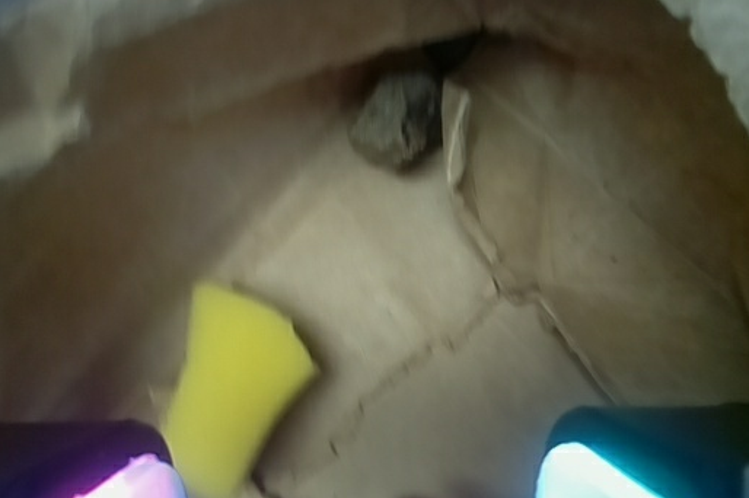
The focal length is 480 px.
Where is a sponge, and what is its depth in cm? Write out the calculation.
Location: (248, 364)
Opposite edges: (177, 384), (284, 408)
Size in the image = √((284 - 177)² + (408 - 384)²) = 110 px
Actual size ≈ 3.1 cm
Depth = focal length × actual size / size in the image = 480 × 3.1 / 110 = 13.5 cm
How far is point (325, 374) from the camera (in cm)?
16.4
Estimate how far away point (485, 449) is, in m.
0.15
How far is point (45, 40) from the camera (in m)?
0.09
